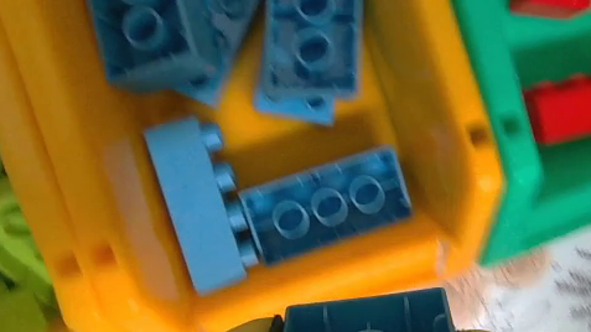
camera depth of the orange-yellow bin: 12.7 cm.
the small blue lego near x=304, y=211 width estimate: 3.0 cm.
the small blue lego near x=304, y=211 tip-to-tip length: 6.4 cm.
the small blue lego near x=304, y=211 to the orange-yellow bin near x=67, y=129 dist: 8.9 cm.
